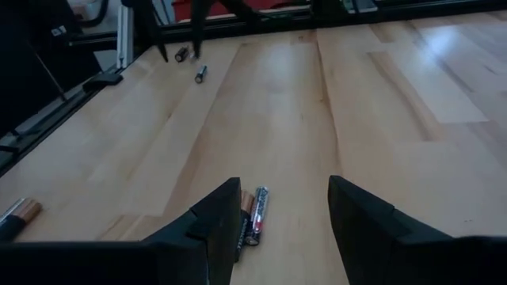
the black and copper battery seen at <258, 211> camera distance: 176 mm.
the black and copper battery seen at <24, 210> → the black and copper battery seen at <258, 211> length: 189 mm.
